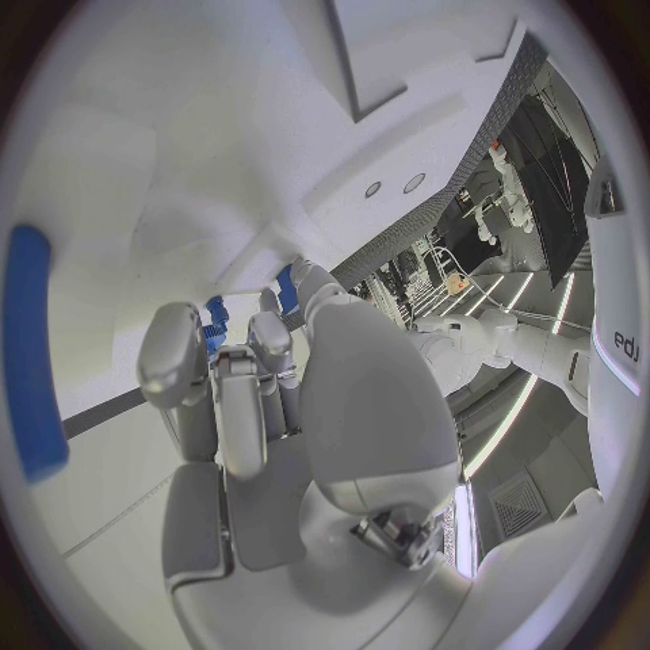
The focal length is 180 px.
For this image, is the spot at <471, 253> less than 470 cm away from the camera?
Yes
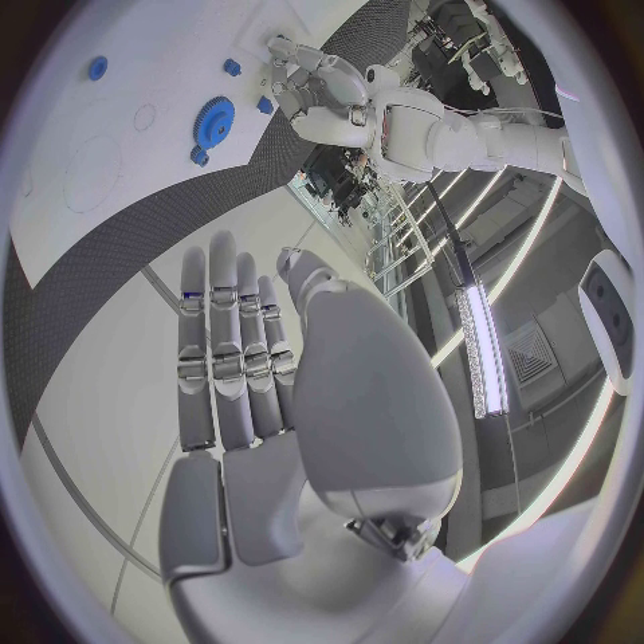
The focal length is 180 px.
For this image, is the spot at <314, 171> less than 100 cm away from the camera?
No
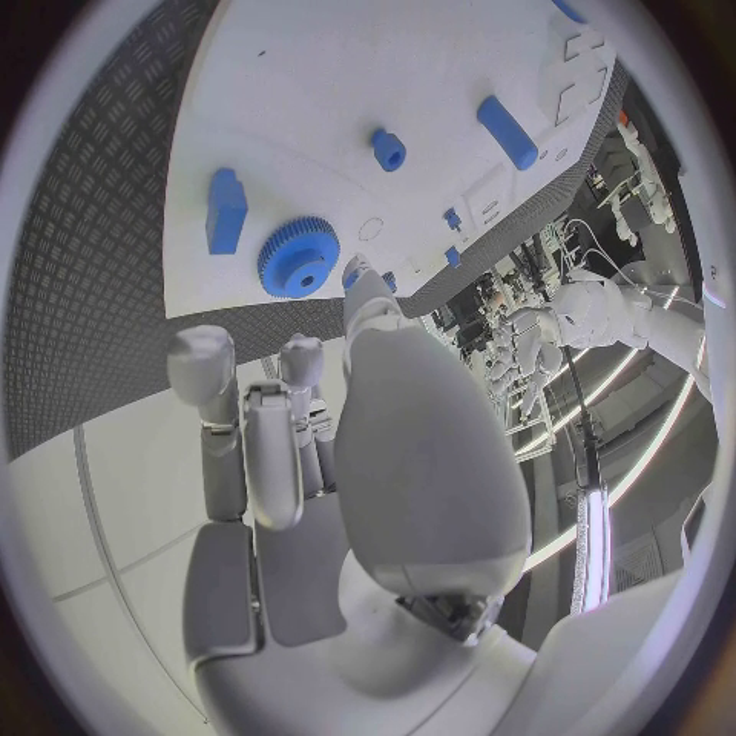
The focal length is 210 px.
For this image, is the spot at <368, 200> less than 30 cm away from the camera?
Yes
